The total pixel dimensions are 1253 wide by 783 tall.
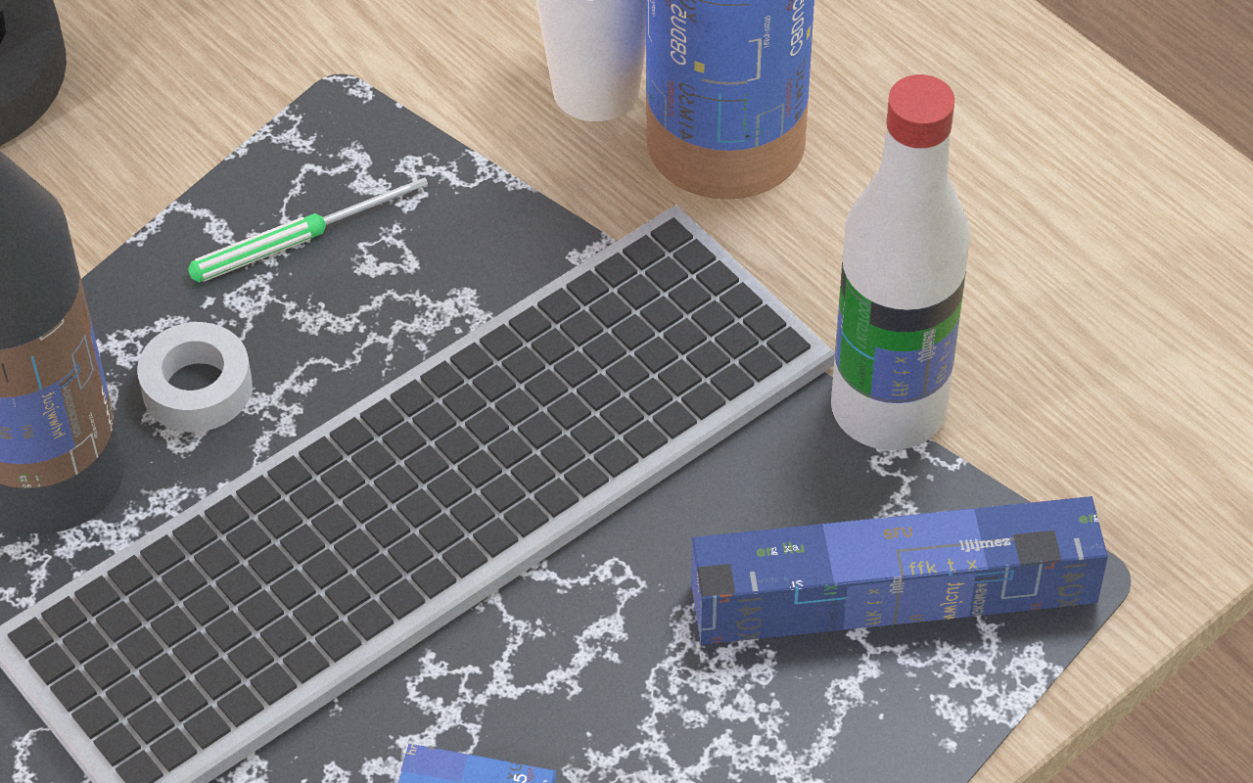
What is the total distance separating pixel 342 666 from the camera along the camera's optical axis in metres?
1.435

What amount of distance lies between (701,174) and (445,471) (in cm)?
23.4

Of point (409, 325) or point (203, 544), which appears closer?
point (203, 544)

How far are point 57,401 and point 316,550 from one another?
147 millimetres

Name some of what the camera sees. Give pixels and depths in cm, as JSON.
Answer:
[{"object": "box", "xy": [897, 570], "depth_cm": 143.2}]

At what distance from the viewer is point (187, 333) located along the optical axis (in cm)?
155.1

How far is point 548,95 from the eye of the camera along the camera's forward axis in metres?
1.677

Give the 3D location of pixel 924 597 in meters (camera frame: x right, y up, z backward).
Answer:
(0.144, -0.099, -1.446)

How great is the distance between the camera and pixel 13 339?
1.376 metres

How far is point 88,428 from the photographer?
1.457m

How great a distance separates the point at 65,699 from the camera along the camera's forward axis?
1.422 metres

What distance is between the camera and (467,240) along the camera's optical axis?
1612 mm

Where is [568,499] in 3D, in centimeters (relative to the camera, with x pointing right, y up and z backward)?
(-2.9, -5.4, -148.9)

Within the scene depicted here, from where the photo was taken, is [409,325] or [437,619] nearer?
[437,619]

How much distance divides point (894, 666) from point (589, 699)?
14.8 cm

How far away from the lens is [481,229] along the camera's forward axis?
161.6 centimetres

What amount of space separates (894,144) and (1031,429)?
22.8cm
